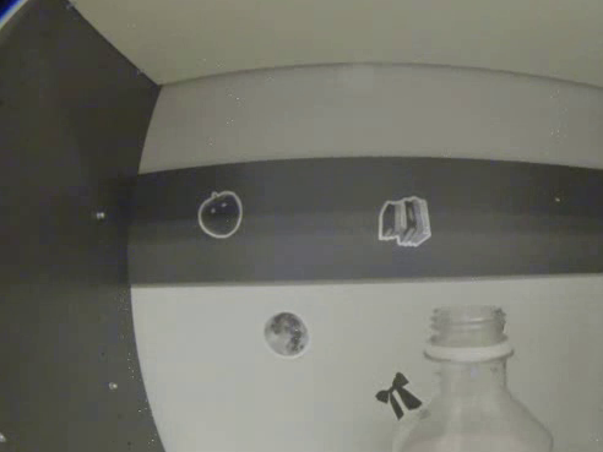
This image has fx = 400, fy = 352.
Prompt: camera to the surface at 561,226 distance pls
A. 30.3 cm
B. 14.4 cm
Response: A

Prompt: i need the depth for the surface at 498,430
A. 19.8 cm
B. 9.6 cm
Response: B

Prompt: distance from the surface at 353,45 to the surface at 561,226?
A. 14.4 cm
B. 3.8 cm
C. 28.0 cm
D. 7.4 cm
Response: C

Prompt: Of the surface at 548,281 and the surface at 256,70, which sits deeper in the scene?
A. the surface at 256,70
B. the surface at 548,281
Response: A

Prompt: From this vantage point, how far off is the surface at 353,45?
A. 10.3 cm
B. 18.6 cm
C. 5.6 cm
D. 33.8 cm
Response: D

